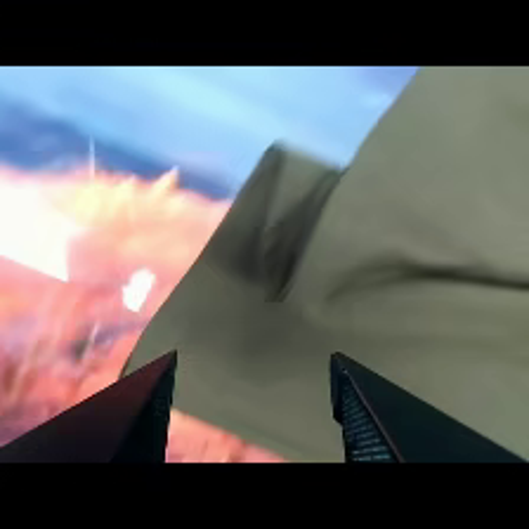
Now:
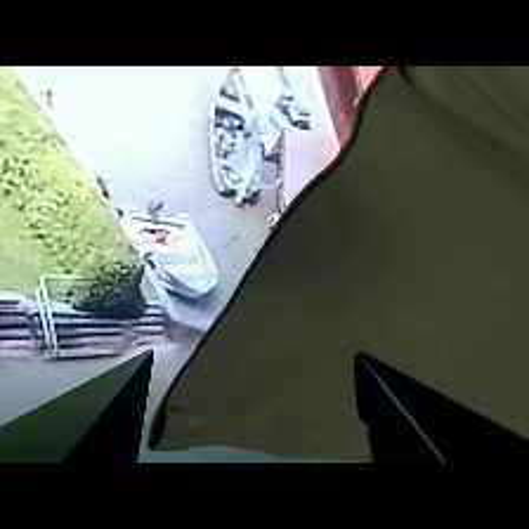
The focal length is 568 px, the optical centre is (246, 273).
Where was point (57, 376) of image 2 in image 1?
out of view
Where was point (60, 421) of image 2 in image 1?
on the gripper
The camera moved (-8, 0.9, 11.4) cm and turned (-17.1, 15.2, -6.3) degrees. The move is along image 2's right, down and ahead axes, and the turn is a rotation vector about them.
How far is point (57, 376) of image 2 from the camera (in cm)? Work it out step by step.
Match in image 1: out of view, so can't triangulate
Estimated depth ≈ 24.6 cm
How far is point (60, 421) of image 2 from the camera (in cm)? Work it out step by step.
Match in image 1: it moves with the camera, so can't triangulate
Estimated depth ≈ 8.2 cm
